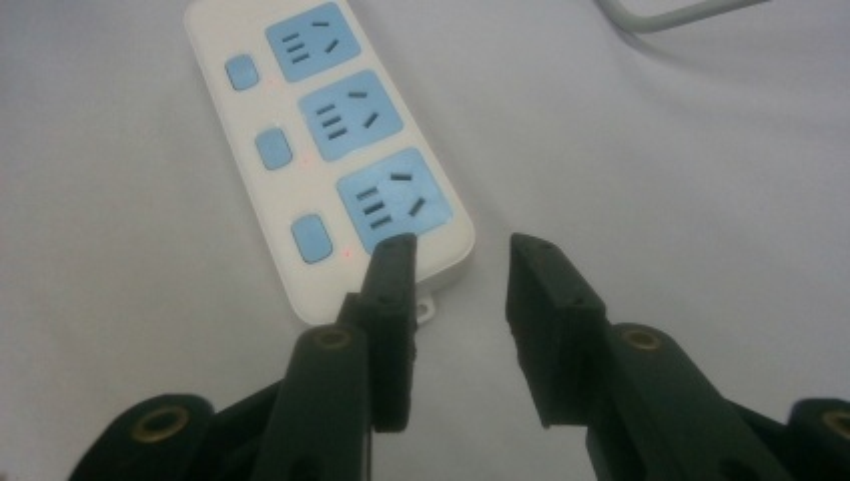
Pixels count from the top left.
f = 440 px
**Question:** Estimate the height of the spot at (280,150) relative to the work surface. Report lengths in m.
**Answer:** Approx. 0.029 m

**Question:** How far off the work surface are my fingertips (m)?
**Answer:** Approx. 0.068 m

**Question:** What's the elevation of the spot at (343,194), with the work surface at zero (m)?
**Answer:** Approx. 0.030 m

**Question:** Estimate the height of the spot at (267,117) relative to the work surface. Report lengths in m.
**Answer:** Approx. 0.029 m

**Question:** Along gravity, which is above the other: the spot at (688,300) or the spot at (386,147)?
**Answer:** The spot at (386,147)

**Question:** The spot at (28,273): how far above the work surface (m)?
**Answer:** Approx. 0.000 m

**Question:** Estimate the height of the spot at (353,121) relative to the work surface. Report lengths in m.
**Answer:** Approx. 0.029 m

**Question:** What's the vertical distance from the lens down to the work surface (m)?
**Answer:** Approx. 0.177 m

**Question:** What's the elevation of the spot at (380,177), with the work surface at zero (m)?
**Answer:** Approx. 0.030 m

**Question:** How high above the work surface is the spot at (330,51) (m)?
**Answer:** Approx. 0.029 m

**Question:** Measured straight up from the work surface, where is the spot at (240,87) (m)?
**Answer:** Approx. 0.029 m

